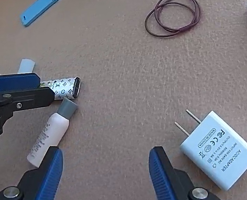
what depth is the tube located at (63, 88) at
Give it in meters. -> 0.207 meters
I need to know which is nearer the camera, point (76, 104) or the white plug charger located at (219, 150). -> The white plug charger located at (219, 150)
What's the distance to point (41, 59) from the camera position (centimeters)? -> 25.1 centimeters
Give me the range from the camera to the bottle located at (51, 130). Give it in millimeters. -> 191 millimeters
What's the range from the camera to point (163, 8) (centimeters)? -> 21.2 centimeters
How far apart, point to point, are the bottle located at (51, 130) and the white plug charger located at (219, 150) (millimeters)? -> 144 millimeters
